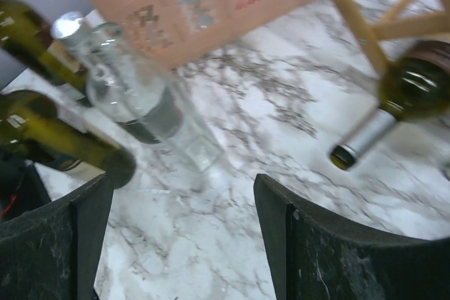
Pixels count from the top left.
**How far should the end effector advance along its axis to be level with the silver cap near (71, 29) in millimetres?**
169mm

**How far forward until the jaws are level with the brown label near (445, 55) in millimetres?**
153mm

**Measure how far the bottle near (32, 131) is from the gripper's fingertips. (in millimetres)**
214mm

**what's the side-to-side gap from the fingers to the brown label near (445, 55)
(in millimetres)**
241mm to the right

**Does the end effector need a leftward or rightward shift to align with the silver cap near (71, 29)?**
left

